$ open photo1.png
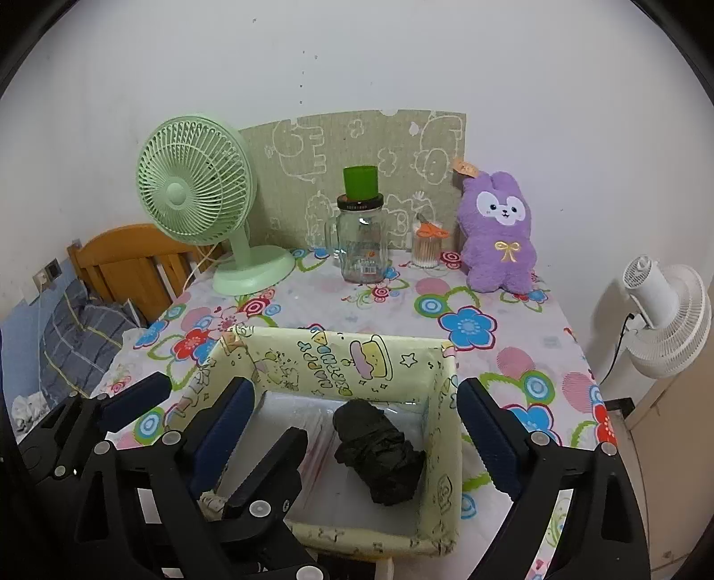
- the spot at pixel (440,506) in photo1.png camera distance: 115 millimeters
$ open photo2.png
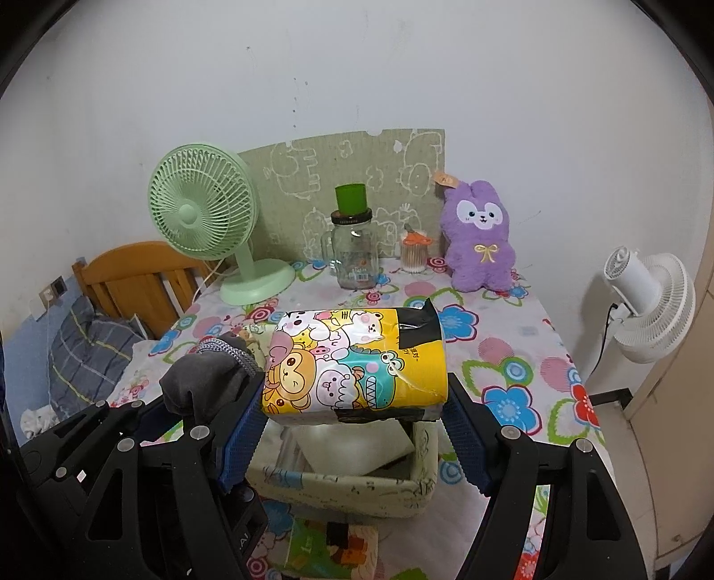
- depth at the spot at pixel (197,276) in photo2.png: 720 millimeters
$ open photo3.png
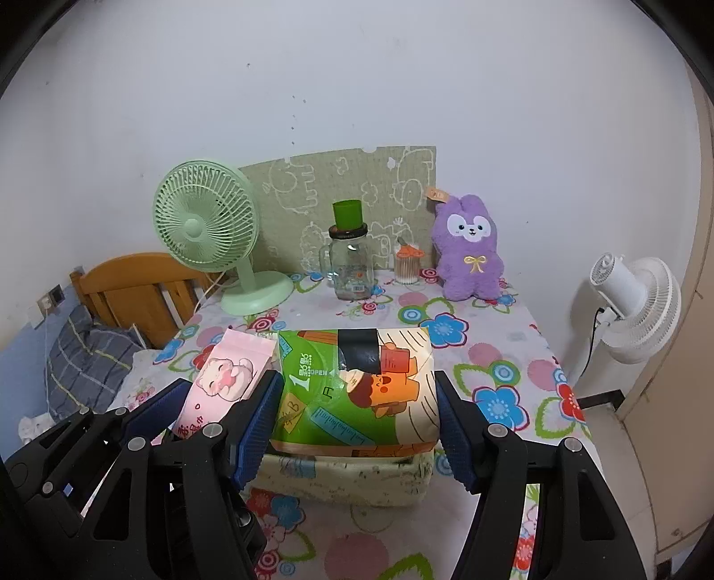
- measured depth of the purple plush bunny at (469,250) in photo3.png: 474 millimeters
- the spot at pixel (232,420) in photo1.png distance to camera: 90 millimeters
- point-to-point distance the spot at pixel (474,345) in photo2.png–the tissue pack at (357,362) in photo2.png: 306 millimeters
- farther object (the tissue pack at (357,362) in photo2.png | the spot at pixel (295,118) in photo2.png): the spot at pixel (295,118) in photo2.png
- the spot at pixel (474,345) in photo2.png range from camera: 356 millimeters
